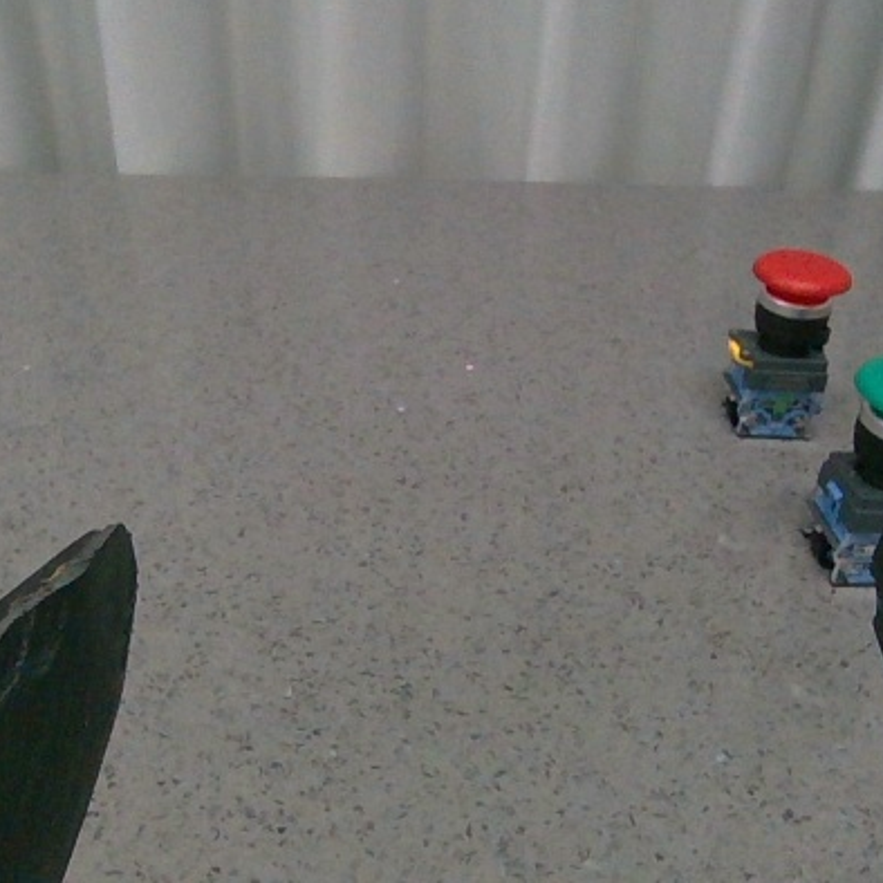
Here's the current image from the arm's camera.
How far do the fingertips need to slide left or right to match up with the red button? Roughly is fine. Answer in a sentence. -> The off-center distance of the red button from the gripper centerline is 15 centimeters to the right.
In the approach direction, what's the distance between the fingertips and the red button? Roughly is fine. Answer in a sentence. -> Along where the gripper points, the separation between its tips and the red button is 24 centimeters.
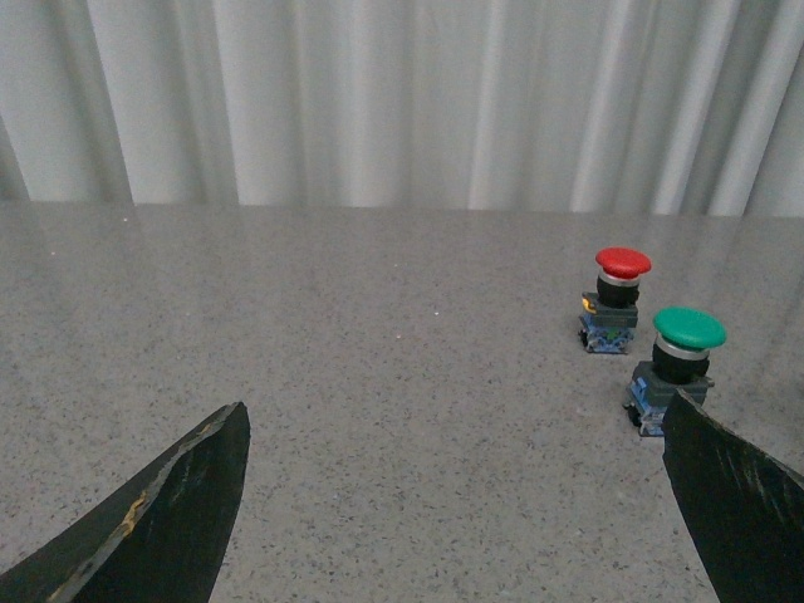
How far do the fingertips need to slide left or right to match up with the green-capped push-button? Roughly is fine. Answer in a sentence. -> The off-center distance of the green-capped push-button from the gripper centerline is 16 centimeters to the right.
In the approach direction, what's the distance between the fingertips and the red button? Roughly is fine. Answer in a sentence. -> Along where the gripper points, the separation between its tips and the red button is 24 centimeters.
